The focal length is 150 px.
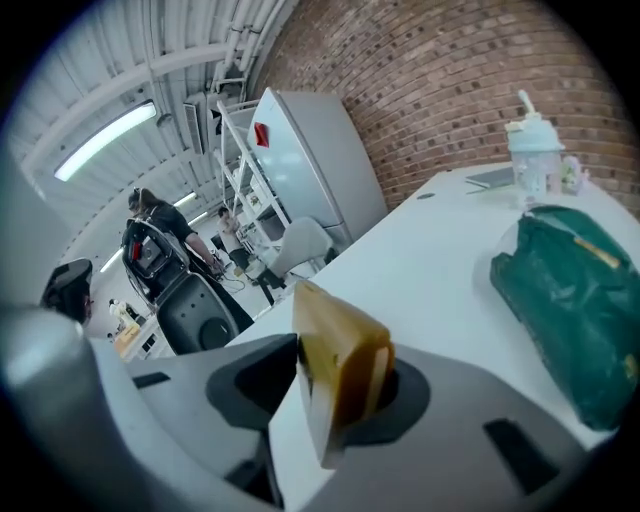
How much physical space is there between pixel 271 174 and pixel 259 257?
1549mm

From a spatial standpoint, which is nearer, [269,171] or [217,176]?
[269,171]

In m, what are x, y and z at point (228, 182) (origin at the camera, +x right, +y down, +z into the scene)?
(-1.627, -1.348, 2.250)

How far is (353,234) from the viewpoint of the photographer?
886 millimetres

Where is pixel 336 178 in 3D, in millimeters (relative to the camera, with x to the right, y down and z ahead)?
(85, -452, 786)

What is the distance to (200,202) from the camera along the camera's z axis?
4.17 m

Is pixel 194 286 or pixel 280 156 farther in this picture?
pixel 280 156

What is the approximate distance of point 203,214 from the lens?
4.34 meters

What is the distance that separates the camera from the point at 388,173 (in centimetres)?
99.0

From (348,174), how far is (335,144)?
198mm

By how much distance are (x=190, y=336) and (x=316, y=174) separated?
1.00 metres

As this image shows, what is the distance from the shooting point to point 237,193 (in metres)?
1.83

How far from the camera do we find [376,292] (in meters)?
0.19

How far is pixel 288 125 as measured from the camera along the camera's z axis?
602 mm

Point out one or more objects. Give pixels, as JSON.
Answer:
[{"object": "yellow packet", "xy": [338, 344]}]

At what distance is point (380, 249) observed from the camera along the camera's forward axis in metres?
0.27

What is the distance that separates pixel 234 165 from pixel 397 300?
2.43 m

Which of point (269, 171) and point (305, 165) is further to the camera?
point (269, 171)
